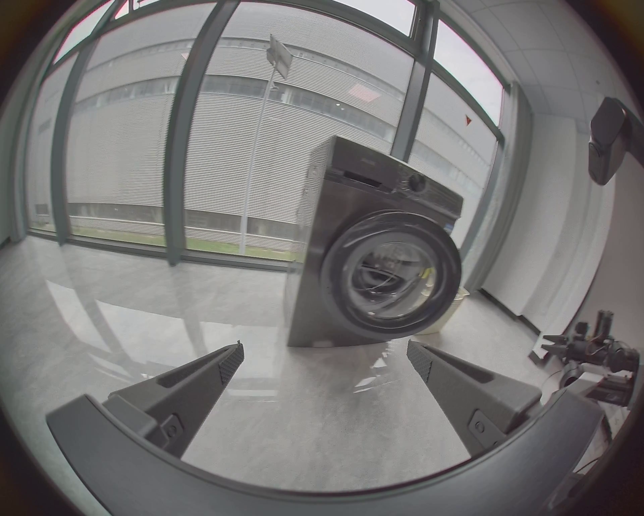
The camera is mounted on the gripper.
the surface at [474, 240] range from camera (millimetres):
1599
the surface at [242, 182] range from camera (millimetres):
1026
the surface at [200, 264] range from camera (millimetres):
1109
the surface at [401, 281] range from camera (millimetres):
687
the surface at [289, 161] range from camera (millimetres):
1038
